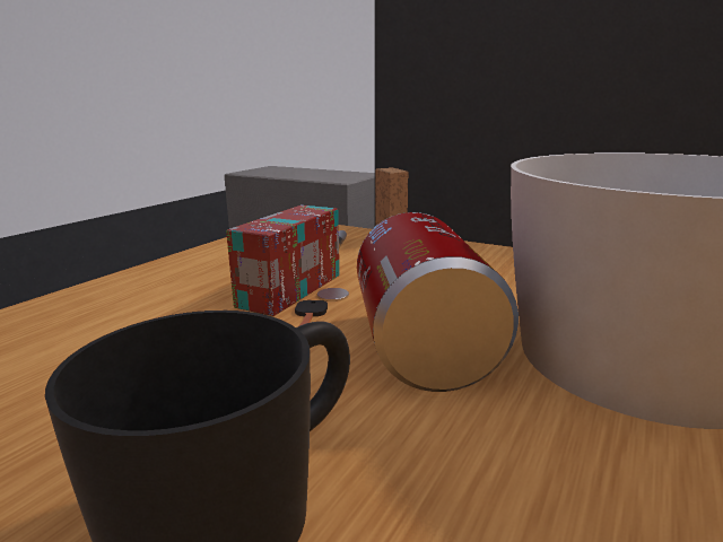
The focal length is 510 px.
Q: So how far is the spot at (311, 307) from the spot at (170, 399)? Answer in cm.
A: 17 cm
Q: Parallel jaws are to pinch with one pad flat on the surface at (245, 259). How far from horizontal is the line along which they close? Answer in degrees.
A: 0 degrees
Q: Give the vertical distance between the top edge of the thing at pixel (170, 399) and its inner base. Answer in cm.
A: 6 cm
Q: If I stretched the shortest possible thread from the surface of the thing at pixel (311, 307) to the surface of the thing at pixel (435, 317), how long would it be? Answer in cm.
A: 3 cm
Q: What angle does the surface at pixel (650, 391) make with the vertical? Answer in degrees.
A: 10 degrees
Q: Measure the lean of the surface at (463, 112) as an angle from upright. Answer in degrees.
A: 0 degrees
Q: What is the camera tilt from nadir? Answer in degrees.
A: 71 degrees
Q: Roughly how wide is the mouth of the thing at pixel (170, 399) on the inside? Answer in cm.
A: 8 cm
